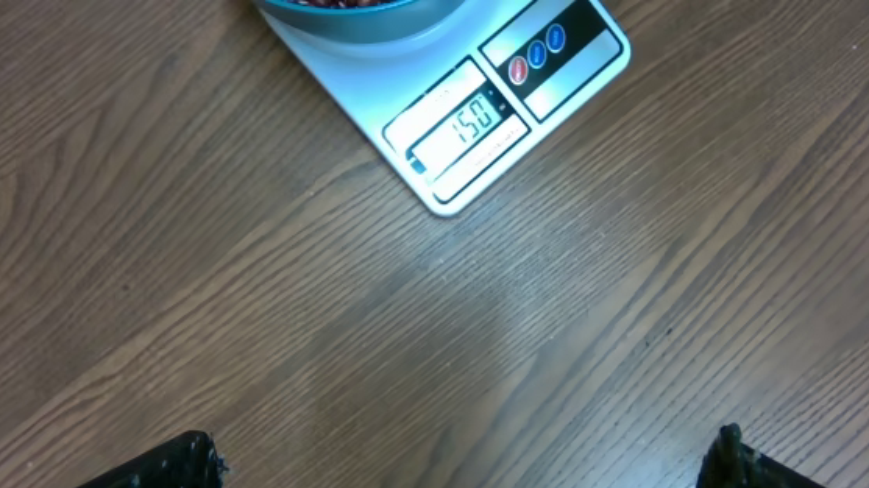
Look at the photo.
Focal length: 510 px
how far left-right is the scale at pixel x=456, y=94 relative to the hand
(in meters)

left by 0.006m

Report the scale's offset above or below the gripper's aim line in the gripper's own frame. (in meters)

up by 0.042m

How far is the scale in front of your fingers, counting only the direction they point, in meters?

0.234m

